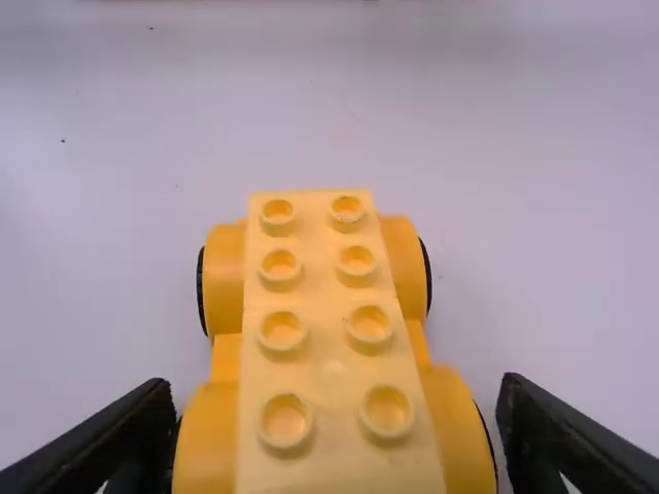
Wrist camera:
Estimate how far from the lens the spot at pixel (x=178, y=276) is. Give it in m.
The spot at pixel (x=178, y=276) sits about 0.136m away.

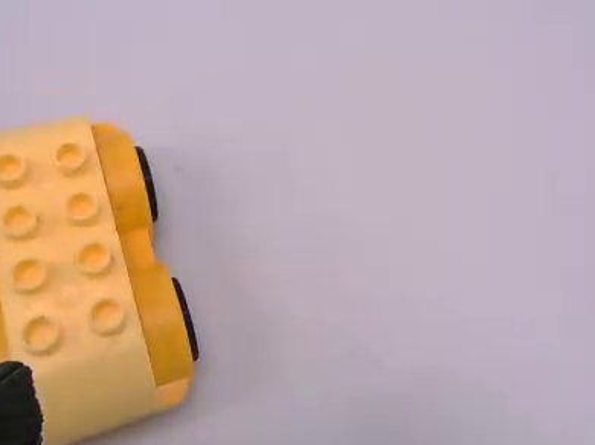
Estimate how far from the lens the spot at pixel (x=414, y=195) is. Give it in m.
The spot at pixel (x=414, y=195) sits about 0.238m away.

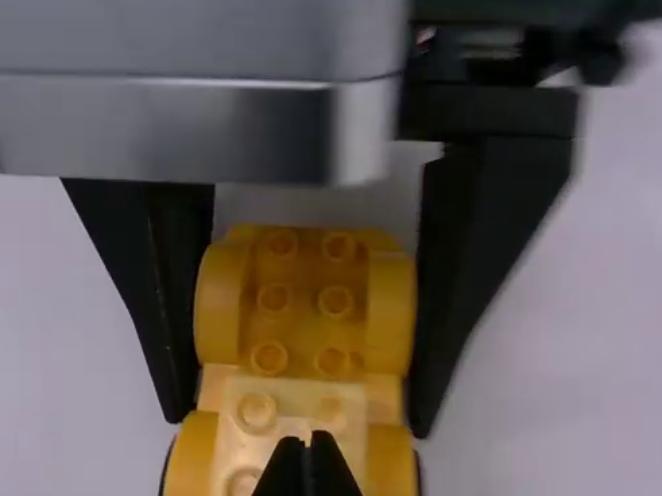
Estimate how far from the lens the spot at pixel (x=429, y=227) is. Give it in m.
The spot at pixel (x=429, y=227) sits about 0.135m away.

